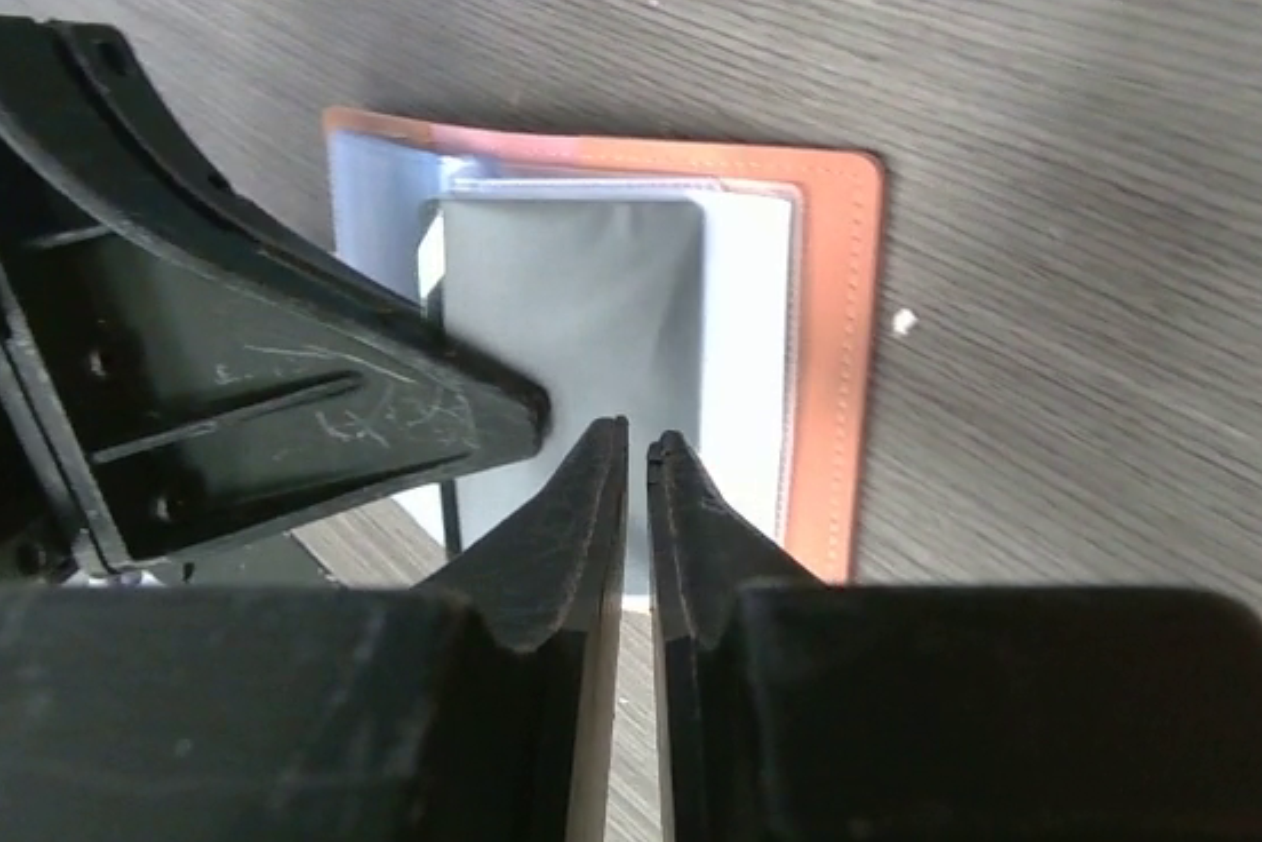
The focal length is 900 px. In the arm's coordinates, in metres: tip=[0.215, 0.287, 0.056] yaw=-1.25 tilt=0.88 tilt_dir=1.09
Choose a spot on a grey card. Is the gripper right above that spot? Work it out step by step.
Grey card: pixel (579, 291)
Going straight down, the gripper lands at: (741, 393)
Offset right in the image ≈ -0.026 m
Offset up in the image ≈ 0.019 m
Image right, in the arm's axes = (cos(yaw), sin(yaw)) = (cos(-1.25), sin(-1.25)) = (0.315, -0.949)
Image up, in the arm's axes = (-sin(yaw), cos(yaw)) = (0.949, 0.315)
Move = offset right × image right + offset up × image up = -0.026 × (0.315, -0.949) + 0.019 × (0.949, 0.315) = (0.010, 0.031) m
Target = tip + move = (0.215, 0.287) + (0.010, 0.031) = (0.225, 0.318) m
Length of the move = √(0.010² + 0.031²) = 0.033 m
Lined up (within 0.02 m)? 0.033 ≥ 0.02, so no
